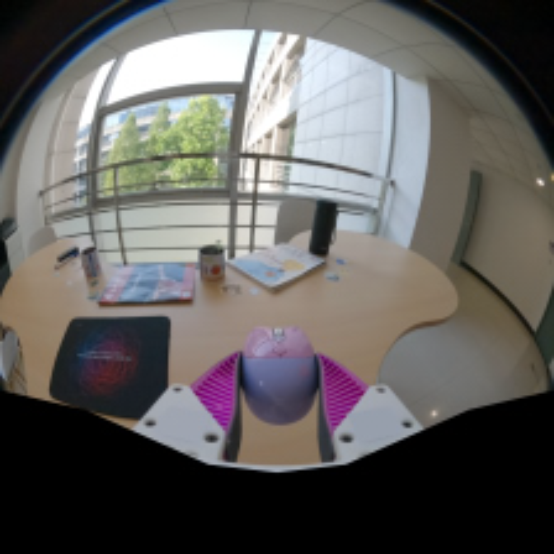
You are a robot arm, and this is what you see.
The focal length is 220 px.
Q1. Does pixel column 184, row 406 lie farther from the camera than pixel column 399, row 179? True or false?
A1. false

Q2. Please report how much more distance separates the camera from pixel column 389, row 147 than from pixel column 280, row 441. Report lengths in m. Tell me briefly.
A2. Close to 1.51 m.

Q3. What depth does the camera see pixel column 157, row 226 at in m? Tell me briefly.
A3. The camera is 1.72 m from pixel column 157, row 226.

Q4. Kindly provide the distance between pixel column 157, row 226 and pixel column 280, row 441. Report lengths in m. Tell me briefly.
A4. The distance is about 1.97 m.

